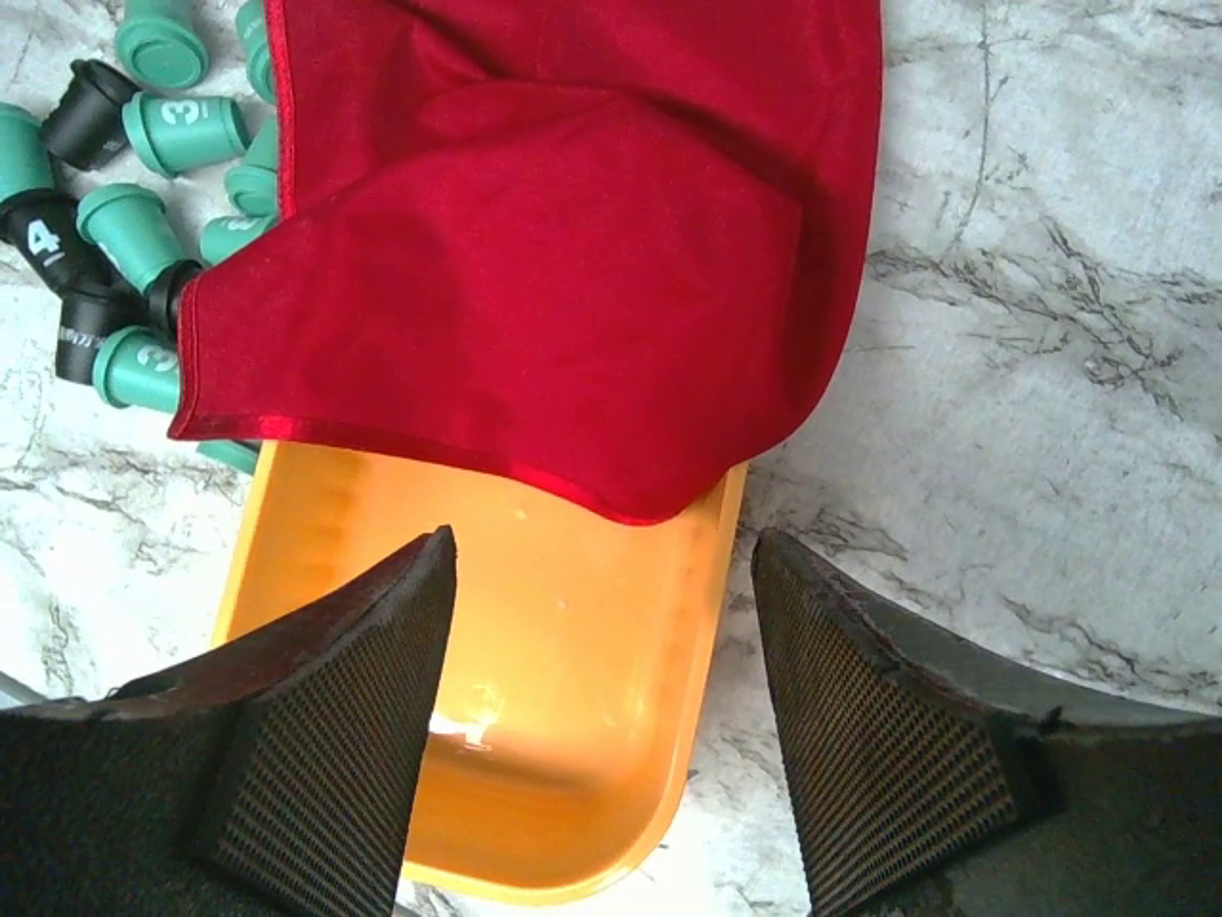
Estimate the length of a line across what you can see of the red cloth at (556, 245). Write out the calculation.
Real span: about 21.9 cm
Endpoints: (282, 224), (861, 270)
Apparent span = sqrt((861 - 282)^2 + (270 - 224)^2) = 581 px
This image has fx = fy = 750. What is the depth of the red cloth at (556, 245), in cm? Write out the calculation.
Depth = focal length * real span / apparent span = 750 * 21.9 / 581 = 28.3 cm
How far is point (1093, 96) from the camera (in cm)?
32.0
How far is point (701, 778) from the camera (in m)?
0.295
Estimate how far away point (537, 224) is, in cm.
26.4
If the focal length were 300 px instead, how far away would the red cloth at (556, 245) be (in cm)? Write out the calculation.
Depth = focal length * real span / apparent span = 300 * 21.9 / 581 = 11.3 cm
